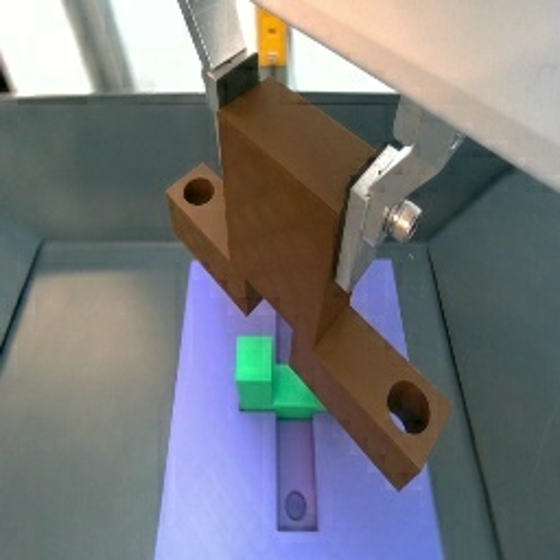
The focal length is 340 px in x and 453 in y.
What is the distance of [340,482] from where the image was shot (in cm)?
29.2

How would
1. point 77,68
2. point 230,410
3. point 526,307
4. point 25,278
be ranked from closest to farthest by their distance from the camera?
1. point 230,410
2. point 526,307
3. point 77,68
4. point 25,278

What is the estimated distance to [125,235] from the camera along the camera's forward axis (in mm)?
464

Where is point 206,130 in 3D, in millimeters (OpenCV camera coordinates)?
(-76, -127, 385)

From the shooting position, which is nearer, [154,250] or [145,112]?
[145,112]

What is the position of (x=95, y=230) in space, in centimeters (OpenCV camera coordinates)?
(-24.2, -5.0, 46.1)

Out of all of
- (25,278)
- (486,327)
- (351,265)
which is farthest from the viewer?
(25,278)

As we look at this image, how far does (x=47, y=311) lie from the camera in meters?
0.423

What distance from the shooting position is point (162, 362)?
396mm

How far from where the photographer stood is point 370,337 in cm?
17.1

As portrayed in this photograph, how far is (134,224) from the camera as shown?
0.454 metres

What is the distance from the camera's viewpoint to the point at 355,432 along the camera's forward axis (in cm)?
17.1

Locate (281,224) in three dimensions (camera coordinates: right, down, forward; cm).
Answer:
(0.3, -1.7, 13.7)

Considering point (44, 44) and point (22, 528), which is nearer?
point (22, 528)

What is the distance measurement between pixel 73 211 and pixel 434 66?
0.478 metres

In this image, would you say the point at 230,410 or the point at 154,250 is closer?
the point at 230,410

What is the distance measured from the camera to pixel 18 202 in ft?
1.418

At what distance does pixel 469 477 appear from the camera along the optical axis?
0.342 m

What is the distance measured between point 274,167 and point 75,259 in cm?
42.8

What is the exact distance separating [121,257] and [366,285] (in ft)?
1.050

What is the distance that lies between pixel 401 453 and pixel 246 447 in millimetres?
184

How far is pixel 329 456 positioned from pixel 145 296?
270 millimetres
